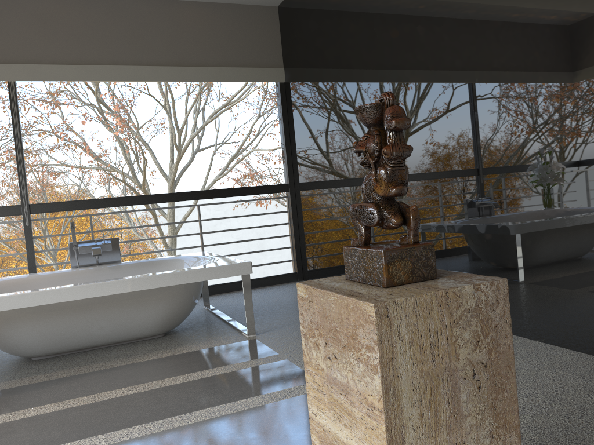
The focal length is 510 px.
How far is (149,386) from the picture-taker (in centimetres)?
264

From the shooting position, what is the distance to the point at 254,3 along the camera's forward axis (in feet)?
17.8

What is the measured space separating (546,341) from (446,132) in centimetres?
137

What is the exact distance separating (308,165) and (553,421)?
3724 mm

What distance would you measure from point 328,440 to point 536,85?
2250 millimetres

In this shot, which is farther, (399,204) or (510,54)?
(510,54)

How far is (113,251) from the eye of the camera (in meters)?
4.41

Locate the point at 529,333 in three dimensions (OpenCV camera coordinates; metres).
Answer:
(1.28, 0.64, 2.82)

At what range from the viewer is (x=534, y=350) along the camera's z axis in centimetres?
263

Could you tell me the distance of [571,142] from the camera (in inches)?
97.3

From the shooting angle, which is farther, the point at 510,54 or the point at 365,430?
the point at 510,54

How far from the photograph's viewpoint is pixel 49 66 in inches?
184

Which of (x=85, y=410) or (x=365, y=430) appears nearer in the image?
(x=365, y=430)

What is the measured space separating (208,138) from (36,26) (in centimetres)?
284

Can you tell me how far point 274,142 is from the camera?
777cm

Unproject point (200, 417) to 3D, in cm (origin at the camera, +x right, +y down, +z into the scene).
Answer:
(-41, 85, 219)

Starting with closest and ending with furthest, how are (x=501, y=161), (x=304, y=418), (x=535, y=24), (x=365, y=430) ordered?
(x=365, y=430)
(x=304, y=418)
(x=535, y=24)
(x=501, y=161)

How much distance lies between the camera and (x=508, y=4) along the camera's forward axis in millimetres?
2733

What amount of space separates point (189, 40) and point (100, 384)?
3.62 metres

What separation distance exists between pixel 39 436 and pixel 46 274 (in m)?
2.12

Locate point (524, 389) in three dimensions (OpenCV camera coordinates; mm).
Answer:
(956, 722, 2161)

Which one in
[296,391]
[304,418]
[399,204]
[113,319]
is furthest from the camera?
[113,319]

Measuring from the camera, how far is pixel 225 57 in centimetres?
534
